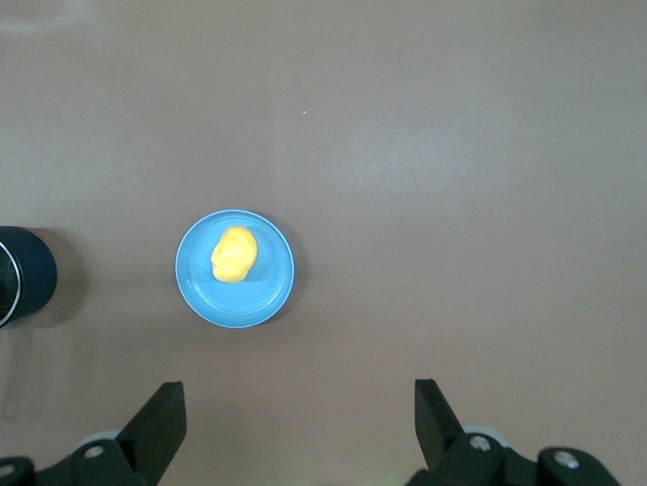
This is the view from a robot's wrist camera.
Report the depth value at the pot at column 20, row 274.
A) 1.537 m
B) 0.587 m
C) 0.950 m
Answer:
B) 0.587 m
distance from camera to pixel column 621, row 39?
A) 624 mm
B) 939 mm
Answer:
A) 624 mm
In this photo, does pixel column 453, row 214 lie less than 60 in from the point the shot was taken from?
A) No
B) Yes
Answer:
B) Yes
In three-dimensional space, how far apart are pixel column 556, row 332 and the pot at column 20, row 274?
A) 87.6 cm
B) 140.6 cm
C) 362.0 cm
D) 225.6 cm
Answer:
A) 87.6 cm
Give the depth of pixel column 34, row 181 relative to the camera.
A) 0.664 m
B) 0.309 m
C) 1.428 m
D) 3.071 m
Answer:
A) 0.664 m
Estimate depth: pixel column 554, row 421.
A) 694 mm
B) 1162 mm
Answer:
A) 694 mm
